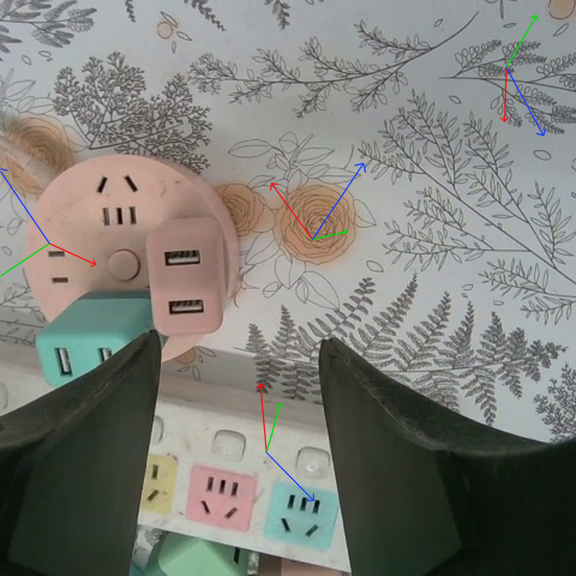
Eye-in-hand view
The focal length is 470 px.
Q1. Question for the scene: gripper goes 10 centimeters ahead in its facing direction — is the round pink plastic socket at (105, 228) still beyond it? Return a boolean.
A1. false

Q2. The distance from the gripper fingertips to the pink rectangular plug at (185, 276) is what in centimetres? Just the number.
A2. 4.2

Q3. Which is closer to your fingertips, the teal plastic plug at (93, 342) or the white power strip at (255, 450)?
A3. teal plastic plug

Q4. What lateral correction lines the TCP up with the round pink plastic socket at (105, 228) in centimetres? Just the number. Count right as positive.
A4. -6.3

